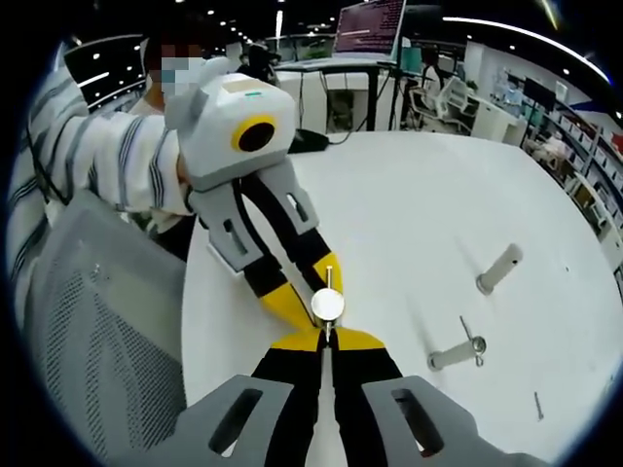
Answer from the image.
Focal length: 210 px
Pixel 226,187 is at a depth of 11.5cm.
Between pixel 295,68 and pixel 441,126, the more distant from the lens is pixel 441,126.
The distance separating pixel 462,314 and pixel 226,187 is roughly 23.1cm.
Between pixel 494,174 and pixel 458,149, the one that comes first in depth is pixel 494,174.
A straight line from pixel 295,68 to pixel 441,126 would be 340.3cm long.
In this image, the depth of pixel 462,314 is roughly 16.1cm.
